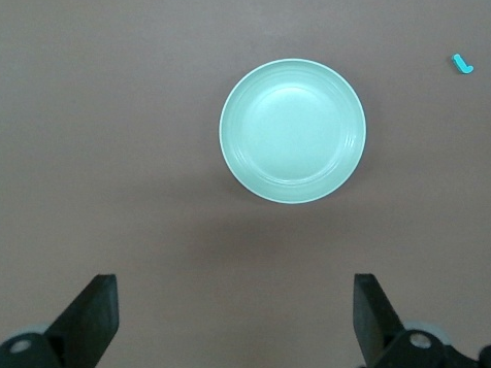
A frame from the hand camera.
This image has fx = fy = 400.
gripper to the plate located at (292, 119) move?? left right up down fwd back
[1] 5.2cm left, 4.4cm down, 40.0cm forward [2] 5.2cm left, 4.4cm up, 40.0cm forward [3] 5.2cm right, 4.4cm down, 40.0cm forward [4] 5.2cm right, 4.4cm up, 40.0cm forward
4
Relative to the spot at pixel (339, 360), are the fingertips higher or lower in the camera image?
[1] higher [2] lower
1
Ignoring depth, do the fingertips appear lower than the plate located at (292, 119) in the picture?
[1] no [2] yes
2
